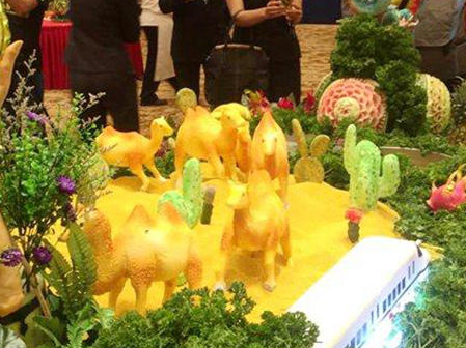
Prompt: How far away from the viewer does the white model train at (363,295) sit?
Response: about 185.3 cm

